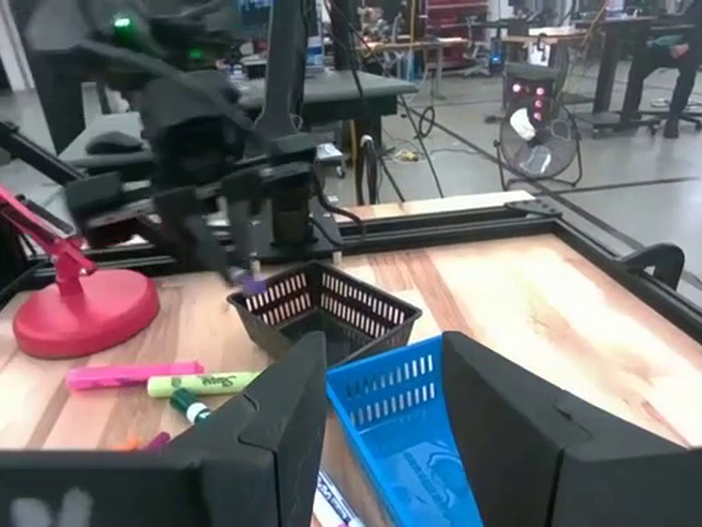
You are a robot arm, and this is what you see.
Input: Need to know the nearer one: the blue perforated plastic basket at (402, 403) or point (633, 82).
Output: The blue perforated plastic basket at (402, 403) is closer to the camera.
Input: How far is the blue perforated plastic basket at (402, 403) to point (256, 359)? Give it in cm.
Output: About 15.2 cm apart.
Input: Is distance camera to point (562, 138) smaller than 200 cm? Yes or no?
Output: no
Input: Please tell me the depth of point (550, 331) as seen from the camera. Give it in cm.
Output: It's roughly 47.4 cm from the lens.
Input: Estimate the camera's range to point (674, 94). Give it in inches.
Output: About 158.9 in.
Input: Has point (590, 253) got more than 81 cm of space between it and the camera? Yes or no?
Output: no
